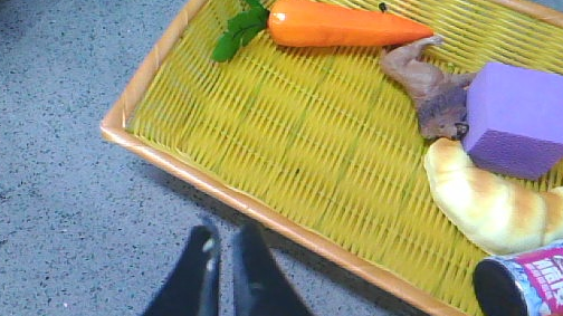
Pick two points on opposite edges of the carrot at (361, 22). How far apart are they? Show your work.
True span ≈ 13.0 cm
Endpoints: (267, 22), (419, 22)
Span in the image = 419 − 267 = 152 px
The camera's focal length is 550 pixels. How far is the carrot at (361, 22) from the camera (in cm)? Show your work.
Depth = focal length × true span / span in the image = 550 × 13.0 / 152 = 47.0 cm
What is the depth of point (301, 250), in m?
0.387
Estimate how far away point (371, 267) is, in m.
0.308
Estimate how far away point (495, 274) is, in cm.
34.1
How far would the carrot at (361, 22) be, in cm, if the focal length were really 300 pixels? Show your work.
Depth = focal length × true span / span in the image = 300 × 13.0 / 152 = 25.7 cm
